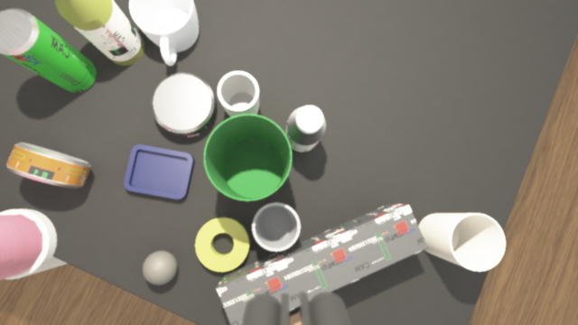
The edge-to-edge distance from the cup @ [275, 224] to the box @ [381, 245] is 1.0 cm.
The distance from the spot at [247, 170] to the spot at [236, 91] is 11.3 cm.
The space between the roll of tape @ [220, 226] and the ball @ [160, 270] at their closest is 2.8 cm.
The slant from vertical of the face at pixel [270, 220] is 90°.
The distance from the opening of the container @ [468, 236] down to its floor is 9.2 cm.
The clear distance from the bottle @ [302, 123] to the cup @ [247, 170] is 1.2 cm.
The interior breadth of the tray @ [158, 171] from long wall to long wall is 5.2 cm.
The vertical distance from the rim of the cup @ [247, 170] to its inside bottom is 12.3 cm.
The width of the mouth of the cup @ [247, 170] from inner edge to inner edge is 9.2 cm.
